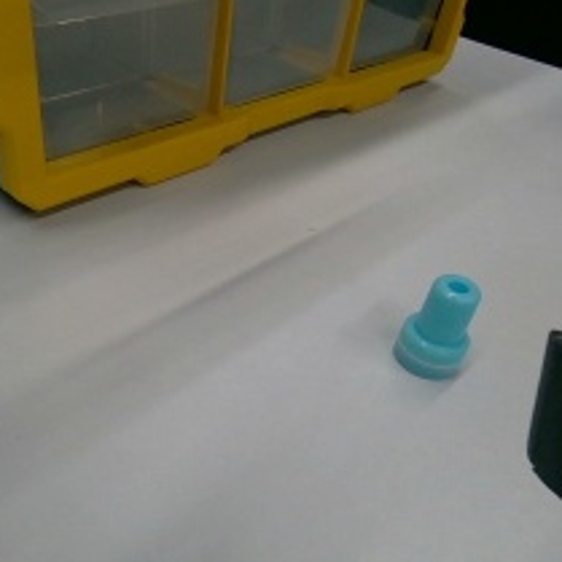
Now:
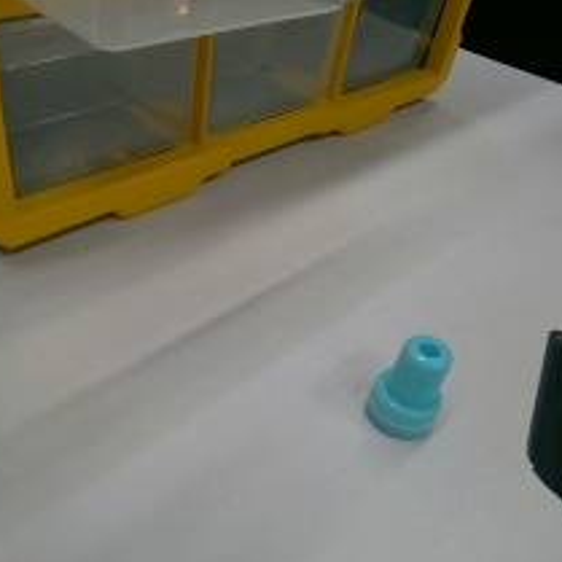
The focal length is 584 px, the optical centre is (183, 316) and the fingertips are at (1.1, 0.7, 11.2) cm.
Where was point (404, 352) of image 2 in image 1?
[434, 290]
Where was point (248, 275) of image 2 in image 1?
[270, 236]
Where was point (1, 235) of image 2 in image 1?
[31, 196]
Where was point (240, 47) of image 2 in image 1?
[251, 28]
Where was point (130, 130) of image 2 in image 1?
[148, 103]
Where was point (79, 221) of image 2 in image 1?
[104, 186]
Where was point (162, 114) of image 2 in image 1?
[179, 87]
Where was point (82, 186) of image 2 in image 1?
[106, 152]
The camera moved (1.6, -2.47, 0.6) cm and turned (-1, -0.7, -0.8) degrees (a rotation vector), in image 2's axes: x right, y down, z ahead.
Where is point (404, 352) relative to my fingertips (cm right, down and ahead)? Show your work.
Same point in image 1: (434, 290)
Lens distortion: small
Without the rotation = (434, 290) rotated by (1, 0.7, 0.8) degrees = (443, 283)
Shift in y = 283 - 352 = -69 px
Pixels from centre = 283 - 316 = -33 px
Depth = (focal length * move down - pixels from centre * move ahead) / shift = (584 * (-2.47) - (-33) * 0.6) / (-69) = (-1442.48 - (-19.8)) / (-69) = -1422.68 / (-69) = 20.6 cm
Right of the camera = (x - centre x) * depth / focal length = (404 - 183) * 20.6 / 584 = 7.8 cm
Down from the camera = (y - centre y) * depth / focal length = (352 - 316) * 20.6 / 584 = 1.3 cm
From the fingertips = (right, down, depth) - fingertips = (7.8, 1.3, 20.6) - (1.1, 0.7, 11.2) = (6.7, 0.6, 9.4) cm
Between the fingers? no
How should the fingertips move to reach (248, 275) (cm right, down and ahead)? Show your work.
Same point in image 1: (270, 236)
Lens distortion: small
Without the rotation = (270, 236) rotated by (1, 0.7, 0.8) degrees = (279, 227)
Shift in y = 227 - 275 = -48 px
Pixels from centre = 227 - 316 = -89 px
Depth = (focal length * move down - pixels from centre * move ahead) / shift = (584 * (-2.47) - (-89) * 0.6) / (-48) = (-1442.48 - (-53.4)) / (-48) = -1389.08 / (-48) = 28.9 cm
Right of the camera = (x - centre x) * depth / focal length = (248 - 183) * 28.9 / 584 = 3.2 cm
Down from the camera = (y - centre y) * depth / focal length = (275 - 316) * 28.9 / 584 = -2.0 cm
From the fingertips = (right, down, depth) - fingertips = (3.2, -2.0, 28.9) - (1.1, 0.7, 11.2) = (2.1, -2.7, 17.7) cm
Between the fingers? no
